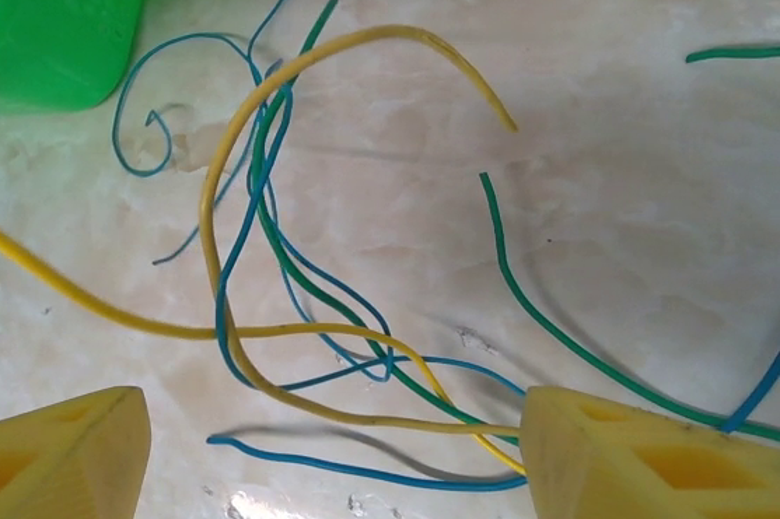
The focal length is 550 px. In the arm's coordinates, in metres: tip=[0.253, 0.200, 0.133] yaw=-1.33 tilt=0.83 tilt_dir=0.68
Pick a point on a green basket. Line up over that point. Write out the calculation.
Green basket: pixel (31, 35)
Going straight down, the gripper lands at: (478, 385)
Error right in the picture ~ -0.168 m
Error up in the picture ~ 0.148 m
Picture right, in the arm's axes = (cos(yaw), sin(yaw)) = (cos(-1.33), sin(-1.33)) = (0.238, -0.971)
Picture up, in the arm's axes = (-sin(yaw), cos(yaw)) = (0.971, 0.238)
Move = error right * picture right + error up * picture up = -0.168 * (0.238, -0.971) + 0.148 * (0.971, 0.238) = (0.104, 0.198) m
New position = tip + move = (0.253, 0.200) + (0.104, 0.198) = (0.357, 0.398) m
Length of the move = sqrt(0.104**2 + 0.198**2) = 0.224 m
Lined up already (within 0.02 m)? 0.224 >= 0.02, so no
